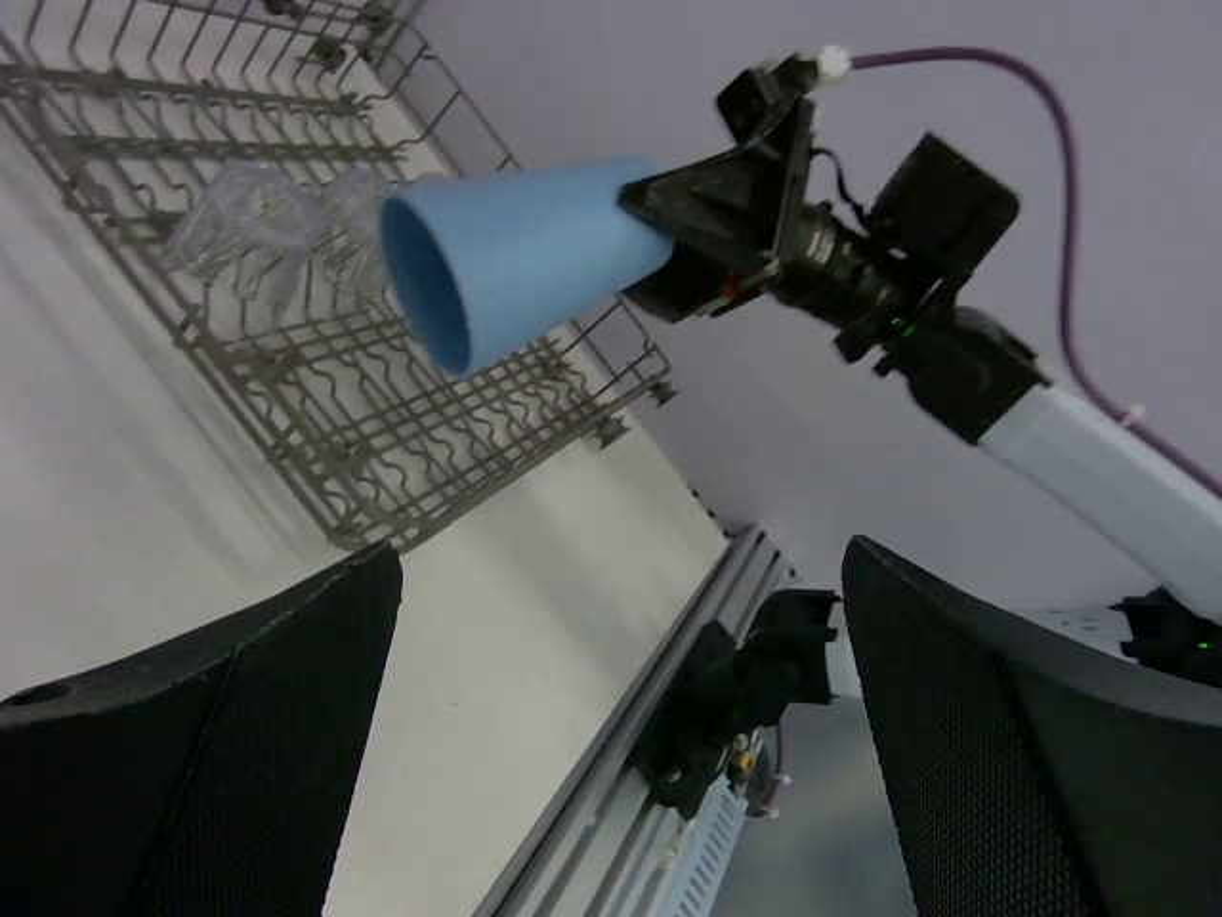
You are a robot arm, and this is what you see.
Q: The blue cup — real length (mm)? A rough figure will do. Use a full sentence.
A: The actual length of the blue cup is close to 125 mm.
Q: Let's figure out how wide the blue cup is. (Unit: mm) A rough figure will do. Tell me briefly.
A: The blue cup has a width of 71 mm.
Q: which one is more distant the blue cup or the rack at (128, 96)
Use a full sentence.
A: From the camera's viewpoint, the farther of the blue cup and the rack at (128, 96) is the rack.
